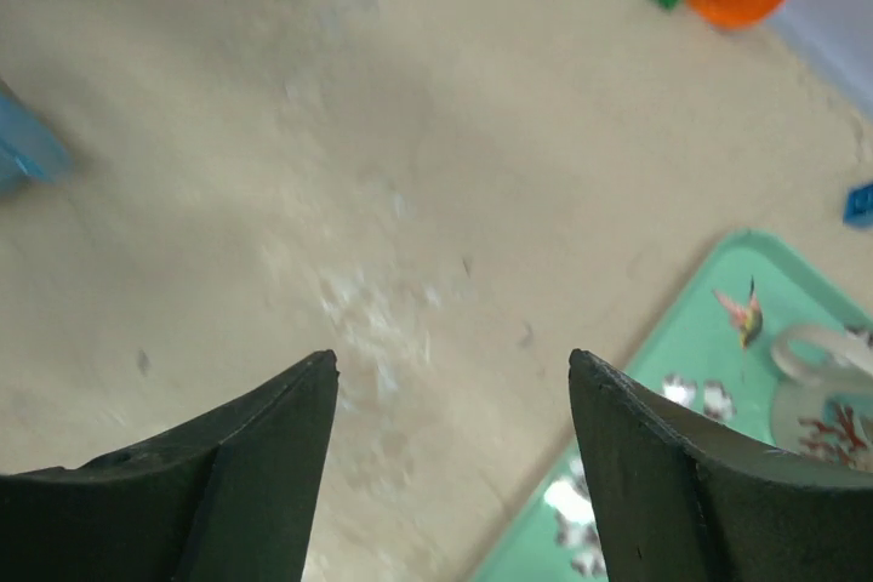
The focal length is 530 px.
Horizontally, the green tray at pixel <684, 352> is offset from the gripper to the right.
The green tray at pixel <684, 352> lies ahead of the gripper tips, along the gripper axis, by 16.8 cm.
